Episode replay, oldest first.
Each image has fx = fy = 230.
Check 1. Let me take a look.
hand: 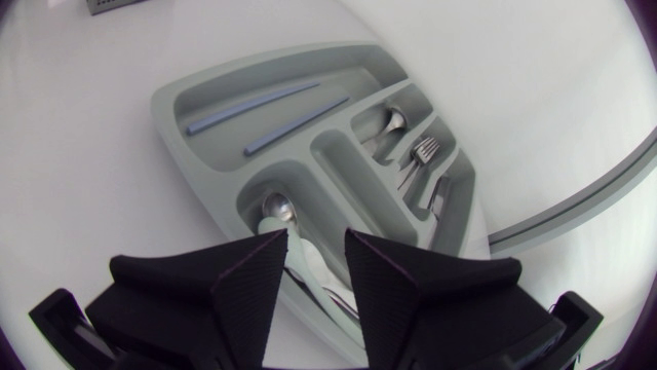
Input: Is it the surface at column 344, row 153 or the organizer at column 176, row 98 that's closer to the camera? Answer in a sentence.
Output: I'd say the organizer at column 176, row 98.
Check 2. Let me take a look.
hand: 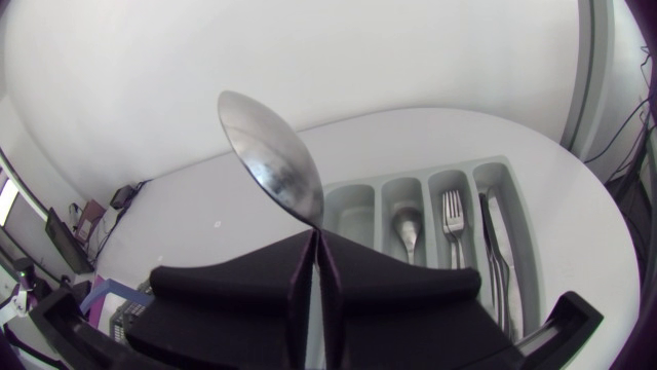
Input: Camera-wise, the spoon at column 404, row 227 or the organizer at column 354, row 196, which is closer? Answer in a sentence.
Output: Pretty sure it's the spoon.
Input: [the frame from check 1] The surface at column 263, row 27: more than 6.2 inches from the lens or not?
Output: yes
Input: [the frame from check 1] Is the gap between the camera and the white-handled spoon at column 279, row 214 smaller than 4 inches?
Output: no
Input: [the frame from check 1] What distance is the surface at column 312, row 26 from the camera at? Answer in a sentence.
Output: The camera is 14.5 inches from the surface at column 312, row 26.
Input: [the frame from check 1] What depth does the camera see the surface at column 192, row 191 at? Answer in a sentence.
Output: It's roughly 5.7 inches from the lens.
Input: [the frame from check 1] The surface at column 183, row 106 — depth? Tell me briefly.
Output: Roughly 5.8 inches.
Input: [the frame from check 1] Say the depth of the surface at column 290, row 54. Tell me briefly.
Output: Around 7.9 inches.
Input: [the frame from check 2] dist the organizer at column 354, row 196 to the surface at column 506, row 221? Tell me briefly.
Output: Just about 9.2 inches.
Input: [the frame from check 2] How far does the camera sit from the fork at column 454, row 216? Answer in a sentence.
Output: It's about 10.9 inches away.
